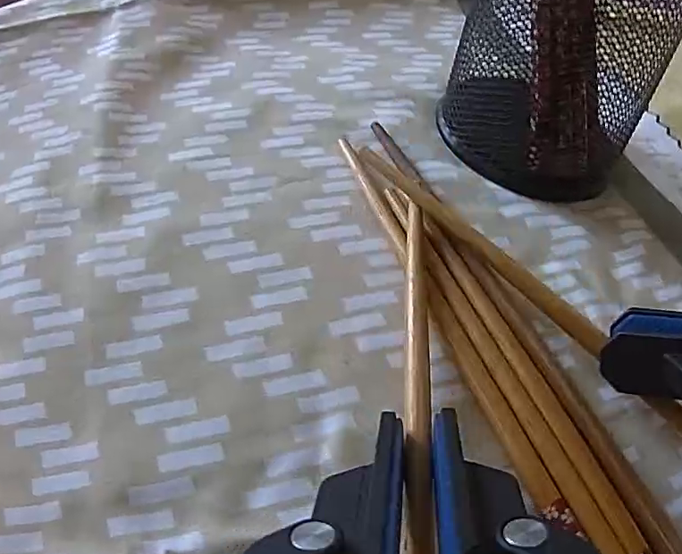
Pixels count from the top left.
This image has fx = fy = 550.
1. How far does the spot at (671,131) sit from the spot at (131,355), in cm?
The vector from the spot at (131,355) to the spot at (671,131) has a length of 27.3 centimetres.
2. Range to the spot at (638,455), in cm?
The spot at (638,455) sits 13.4 centimetres from the camera.
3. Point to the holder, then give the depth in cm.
(576,66), 15.8 centimetres
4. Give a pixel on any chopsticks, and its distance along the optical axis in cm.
(415,334), 14.8 centimetres
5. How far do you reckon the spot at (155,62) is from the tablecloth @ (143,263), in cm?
The real-world distance between the spot at (155,62) and the tablecloth @ (143,263) is approximately 11.2 centimetres.
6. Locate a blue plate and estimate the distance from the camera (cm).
I can't see the blue plate here.
